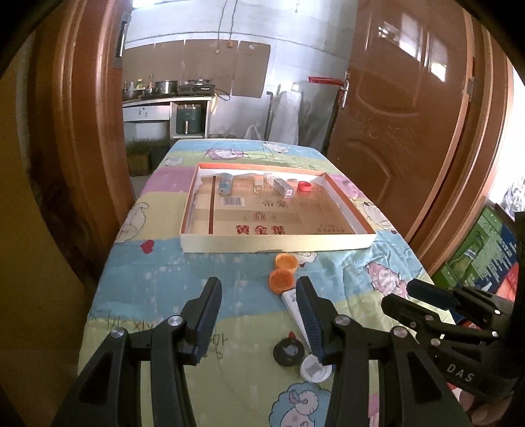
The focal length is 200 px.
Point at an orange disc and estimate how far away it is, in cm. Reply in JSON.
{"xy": [281, 279], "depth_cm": 23.4}
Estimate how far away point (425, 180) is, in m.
0.49
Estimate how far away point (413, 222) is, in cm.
55.3
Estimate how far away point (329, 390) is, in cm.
14.2
